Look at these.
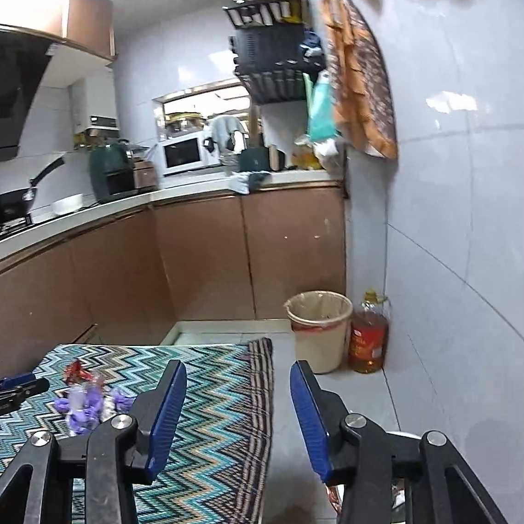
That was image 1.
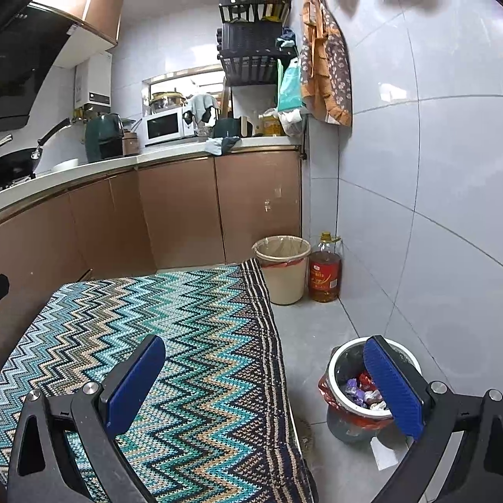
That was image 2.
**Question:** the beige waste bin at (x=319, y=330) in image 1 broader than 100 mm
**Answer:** Yes.

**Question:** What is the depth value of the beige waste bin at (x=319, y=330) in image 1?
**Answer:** 1030 mm.

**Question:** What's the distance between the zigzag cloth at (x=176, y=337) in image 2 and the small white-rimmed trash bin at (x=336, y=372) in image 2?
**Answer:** 407 mm.

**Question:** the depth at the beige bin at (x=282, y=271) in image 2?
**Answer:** 1087 mm.

